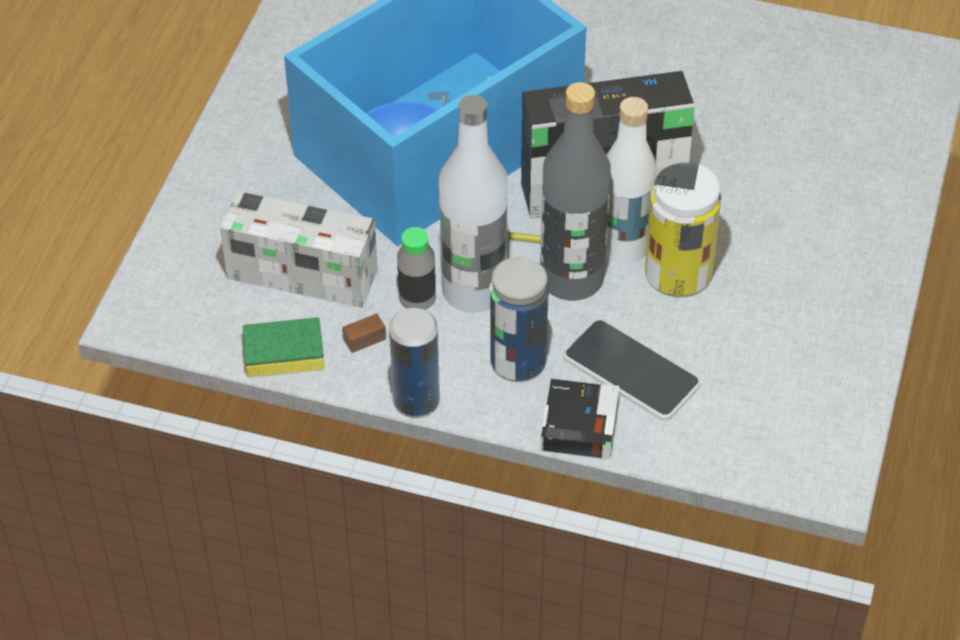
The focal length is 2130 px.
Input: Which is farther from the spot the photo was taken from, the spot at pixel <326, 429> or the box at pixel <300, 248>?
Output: The spot at pixel <326, 429>
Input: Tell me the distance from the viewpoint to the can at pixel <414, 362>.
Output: Approximately 230 cm
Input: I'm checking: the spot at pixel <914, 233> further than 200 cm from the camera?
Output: Yes
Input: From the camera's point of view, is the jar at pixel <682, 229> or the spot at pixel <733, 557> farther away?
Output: The jar at pixel <682, 229>
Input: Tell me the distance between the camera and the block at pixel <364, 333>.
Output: Approximately 242 cm
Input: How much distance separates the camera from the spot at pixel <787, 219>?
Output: Approximately 256 cm
